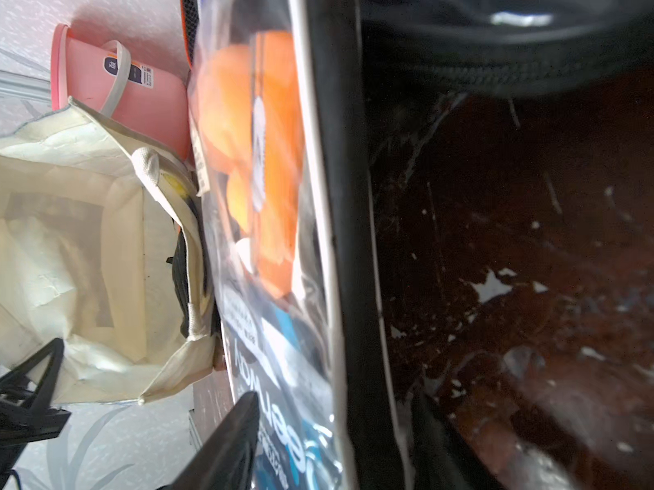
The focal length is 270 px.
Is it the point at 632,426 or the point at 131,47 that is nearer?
the point at 632,426

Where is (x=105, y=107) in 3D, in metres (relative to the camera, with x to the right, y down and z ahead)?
(-0.343, -0.199, 0.435)

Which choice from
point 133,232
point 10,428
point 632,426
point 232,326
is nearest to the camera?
point 632,426

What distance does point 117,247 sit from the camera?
50.4 cm

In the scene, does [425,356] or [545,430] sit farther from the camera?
[425,356]

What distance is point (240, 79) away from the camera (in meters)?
0.091

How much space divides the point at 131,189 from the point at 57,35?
0.734ft

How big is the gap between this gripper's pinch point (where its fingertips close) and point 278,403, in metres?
0.026

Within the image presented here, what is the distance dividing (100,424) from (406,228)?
2.736 feet

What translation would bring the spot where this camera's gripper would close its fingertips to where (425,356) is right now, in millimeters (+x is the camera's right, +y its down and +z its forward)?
(40, -6, 24)

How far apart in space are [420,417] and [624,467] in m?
0.050

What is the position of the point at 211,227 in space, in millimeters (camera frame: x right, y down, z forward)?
(-74, -10, 178)

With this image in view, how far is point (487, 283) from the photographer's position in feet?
0.316

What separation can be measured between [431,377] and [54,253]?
1.732 ft

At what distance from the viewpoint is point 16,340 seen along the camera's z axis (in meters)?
0.347

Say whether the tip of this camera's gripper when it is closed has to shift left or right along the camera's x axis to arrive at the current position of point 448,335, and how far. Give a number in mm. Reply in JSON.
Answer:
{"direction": "right", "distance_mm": 46}

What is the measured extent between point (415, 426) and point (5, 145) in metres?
0.521

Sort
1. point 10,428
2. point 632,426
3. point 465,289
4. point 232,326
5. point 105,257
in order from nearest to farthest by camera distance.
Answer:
point 632,426 < point 465,289 < point 232,326 < point 10,428 < point 105,257

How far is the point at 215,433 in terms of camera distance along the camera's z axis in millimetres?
74

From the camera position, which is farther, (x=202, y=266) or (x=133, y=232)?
(x=133, y=232)

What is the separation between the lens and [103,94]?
441 millimetres

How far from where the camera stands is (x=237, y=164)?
0.107m

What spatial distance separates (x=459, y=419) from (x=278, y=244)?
95 mm

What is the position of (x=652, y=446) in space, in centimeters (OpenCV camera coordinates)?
(7.9, 4.6, 6.5)

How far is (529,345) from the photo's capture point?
0.086 metres

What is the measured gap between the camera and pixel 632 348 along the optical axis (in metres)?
0.067

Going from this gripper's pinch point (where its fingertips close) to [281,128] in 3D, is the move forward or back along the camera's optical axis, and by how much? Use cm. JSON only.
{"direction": "back", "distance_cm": 2.5}
